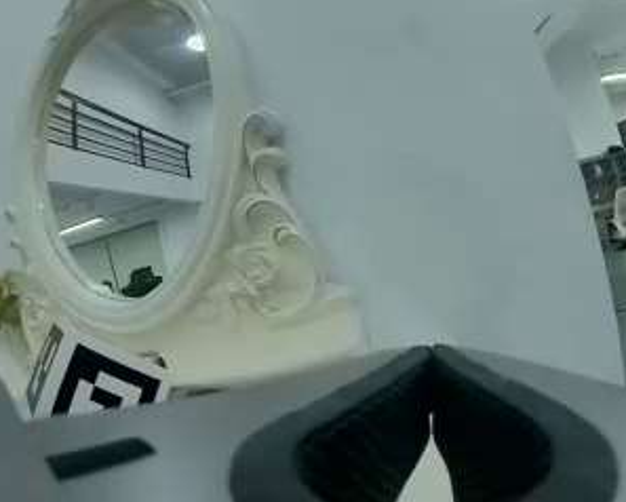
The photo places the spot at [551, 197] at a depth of 42.8 cm.
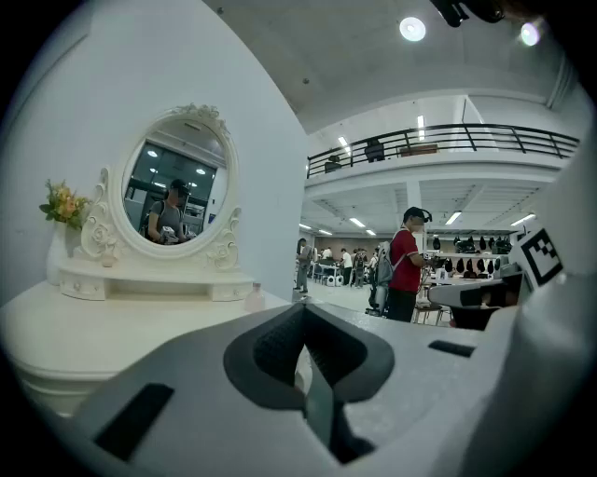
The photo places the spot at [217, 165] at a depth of 57.6 cm.
